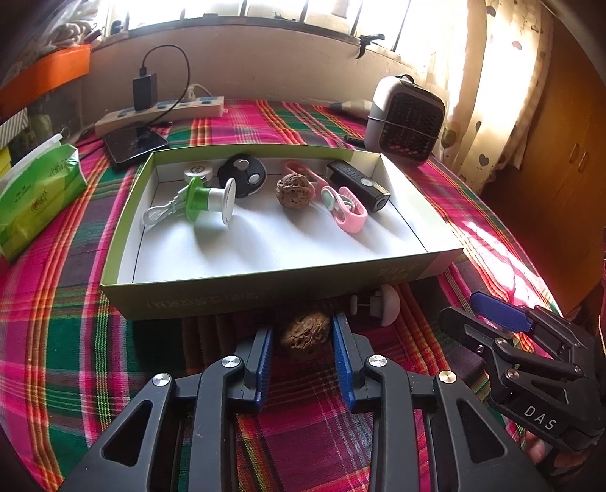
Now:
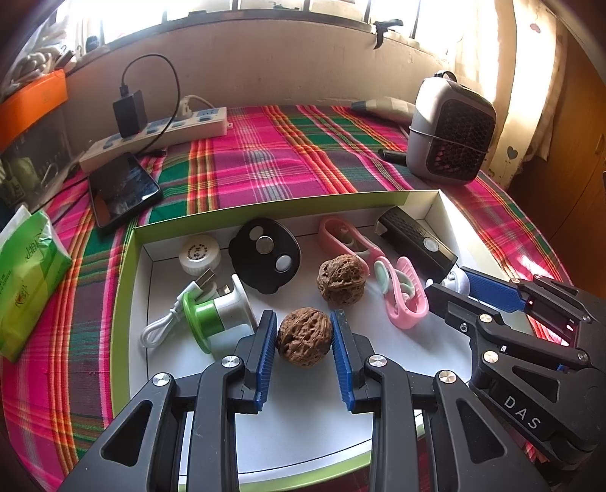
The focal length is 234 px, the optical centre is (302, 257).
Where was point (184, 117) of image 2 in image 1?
[189, 100]
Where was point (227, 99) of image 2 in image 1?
[224, 91]
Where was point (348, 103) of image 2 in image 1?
[327, 103]
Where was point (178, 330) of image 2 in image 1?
[172, 218]
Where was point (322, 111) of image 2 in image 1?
[303, 107]
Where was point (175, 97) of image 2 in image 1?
[185, 82]
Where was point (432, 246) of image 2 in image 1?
[367, 183]
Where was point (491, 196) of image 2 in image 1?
[444, 179]
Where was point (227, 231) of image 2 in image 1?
[218, 161]
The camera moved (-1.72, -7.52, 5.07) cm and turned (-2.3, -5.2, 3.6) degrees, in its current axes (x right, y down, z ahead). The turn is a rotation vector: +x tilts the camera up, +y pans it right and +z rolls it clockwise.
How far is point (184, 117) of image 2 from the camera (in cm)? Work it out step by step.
Match in image 1: (189, 100)
Lens distortion: too large to triangulate
Depth: about 26.9 cm
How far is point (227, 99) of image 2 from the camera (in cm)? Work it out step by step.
Match in image 1: (224, 91)
Lens distortion: too large to triangulate
Depth: about 37.5 cm
